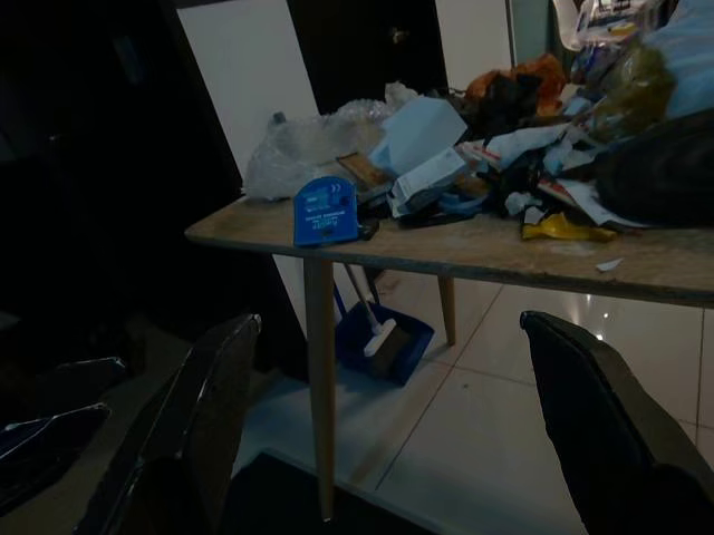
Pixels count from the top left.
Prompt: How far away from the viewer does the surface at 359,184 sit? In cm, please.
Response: 60.5 centimetres.

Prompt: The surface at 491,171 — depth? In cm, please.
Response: 45.8 centimetres.

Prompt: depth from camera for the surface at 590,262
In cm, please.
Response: 33.5 centimetres.

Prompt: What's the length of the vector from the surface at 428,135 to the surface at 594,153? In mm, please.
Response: 194 millimetres.

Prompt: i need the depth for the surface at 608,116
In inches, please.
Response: 17.9 inches.

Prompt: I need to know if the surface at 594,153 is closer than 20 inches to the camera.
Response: Yes.

